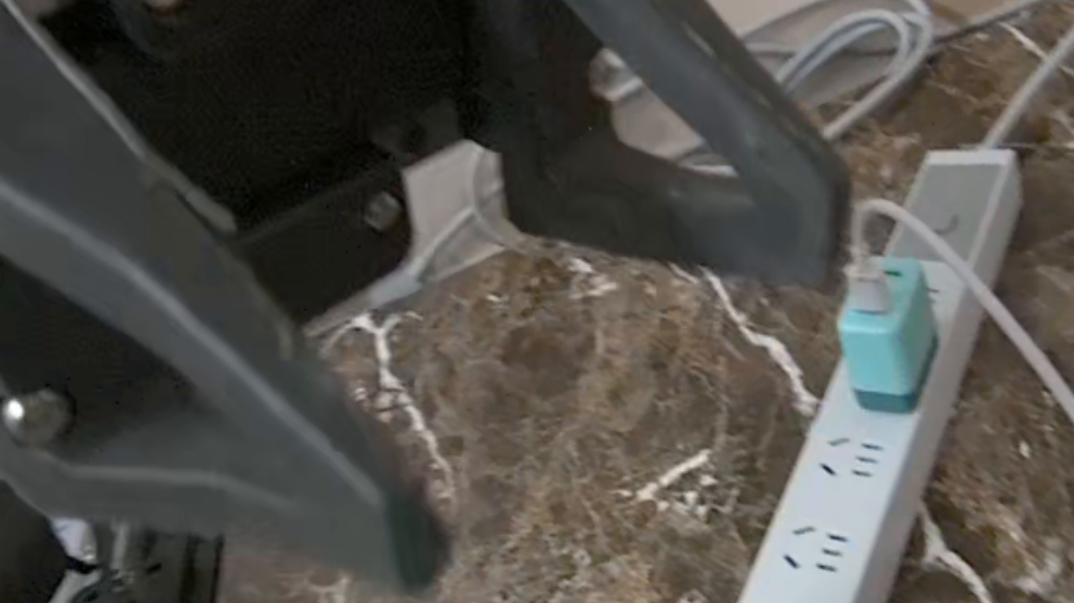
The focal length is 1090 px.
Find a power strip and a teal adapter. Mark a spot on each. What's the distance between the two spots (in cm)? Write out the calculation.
Power strip: pixel (850, 504), depth: about 41.8 cm
Teal adapter: pixel (883, 322), depth: about 41.2 cm
Gap across the image: about 6.5 cm
Depth gap = 41.8 - 41.2 = 0.6 cm
Distance = sqrt(gap across the image^2 + depth gap^2) = sqrt(6.5^2 + 0.6^2) = 6.5 cm
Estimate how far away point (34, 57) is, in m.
0.116
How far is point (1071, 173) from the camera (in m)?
0.548
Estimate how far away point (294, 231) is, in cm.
16.7
